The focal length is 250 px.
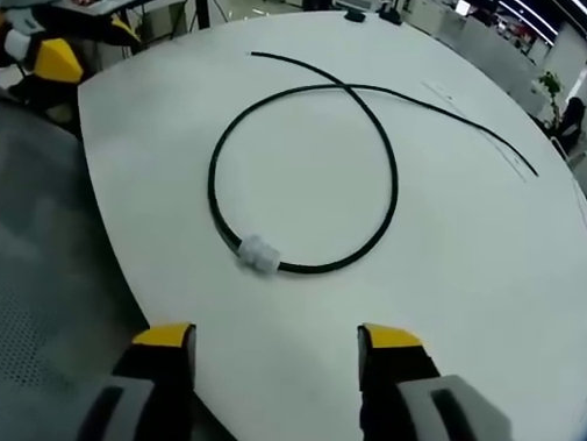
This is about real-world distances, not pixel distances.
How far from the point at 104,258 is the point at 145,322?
79mm

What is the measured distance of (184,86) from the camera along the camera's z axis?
0.300 metres

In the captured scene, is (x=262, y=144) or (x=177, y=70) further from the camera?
(x=177, y=70)

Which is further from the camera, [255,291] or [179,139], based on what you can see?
[179,139]

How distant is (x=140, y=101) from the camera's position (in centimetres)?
27.9

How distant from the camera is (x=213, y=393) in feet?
0.456

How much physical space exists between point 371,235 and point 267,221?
94mm

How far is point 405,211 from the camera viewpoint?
0.765 ft

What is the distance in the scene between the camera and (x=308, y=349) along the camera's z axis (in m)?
0.164

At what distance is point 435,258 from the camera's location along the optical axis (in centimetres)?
21.1

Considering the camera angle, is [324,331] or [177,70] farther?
[177,70]

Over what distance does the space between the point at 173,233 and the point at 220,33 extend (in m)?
0.488

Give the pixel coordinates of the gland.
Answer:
[258, 253]

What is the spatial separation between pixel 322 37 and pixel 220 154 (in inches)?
16.52

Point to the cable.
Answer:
(386, 148)

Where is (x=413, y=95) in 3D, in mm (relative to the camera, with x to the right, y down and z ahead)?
(214, -217, 356)

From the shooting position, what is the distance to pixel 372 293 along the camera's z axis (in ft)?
0.623

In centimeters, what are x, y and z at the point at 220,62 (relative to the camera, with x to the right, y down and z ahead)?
(-12.0, -26.9, 34.1)

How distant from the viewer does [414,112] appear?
1.076ft
